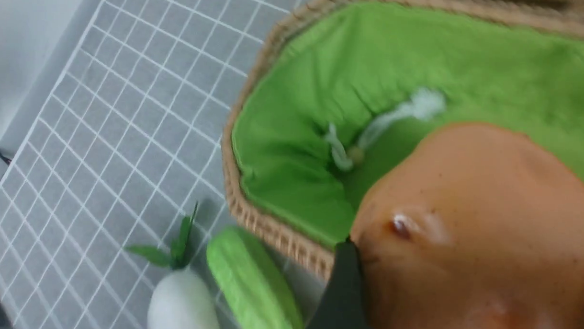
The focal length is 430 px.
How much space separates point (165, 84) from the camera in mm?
534

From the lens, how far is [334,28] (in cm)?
26.4

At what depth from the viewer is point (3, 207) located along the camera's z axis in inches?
25.59

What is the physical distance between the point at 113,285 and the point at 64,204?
15.3 centimetres

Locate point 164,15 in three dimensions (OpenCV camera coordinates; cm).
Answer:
(-16.4, -19.2, 56.9)

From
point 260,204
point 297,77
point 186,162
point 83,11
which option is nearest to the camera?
point 260,204

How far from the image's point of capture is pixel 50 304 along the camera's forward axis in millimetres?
531

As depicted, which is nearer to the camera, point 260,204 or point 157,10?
point 260,204

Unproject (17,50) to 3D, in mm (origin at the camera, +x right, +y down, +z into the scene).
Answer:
(-377, -156, 613)

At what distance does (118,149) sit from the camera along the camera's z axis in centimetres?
54.6

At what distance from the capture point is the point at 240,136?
0.270m

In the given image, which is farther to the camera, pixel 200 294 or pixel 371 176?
pixel 200 294

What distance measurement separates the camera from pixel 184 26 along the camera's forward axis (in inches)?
21.41

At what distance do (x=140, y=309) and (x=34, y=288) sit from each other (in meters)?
0.197

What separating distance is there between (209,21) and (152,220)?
9.51 inches

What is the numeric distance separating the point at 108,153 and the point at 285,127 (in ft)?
1.134

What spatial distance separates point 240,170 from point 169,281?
0.188 metres

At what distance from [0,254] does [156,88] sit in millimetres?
336

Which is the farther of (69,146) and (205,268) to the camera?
(69,146)

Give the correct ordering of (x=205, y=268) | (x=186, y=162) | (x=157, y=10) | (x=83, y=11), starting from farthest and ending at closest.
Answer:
(x=83, y=11) > (x=157, y=10) > (x=186, y=162) > (x=205, y=268)

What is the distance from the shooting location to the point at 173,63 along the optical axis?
537 millimetres

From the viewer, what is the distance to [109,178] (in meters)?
0.539

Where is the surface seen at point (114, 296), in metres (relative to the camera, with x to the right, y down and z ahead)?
(-0.193, 0.143, 0.480)
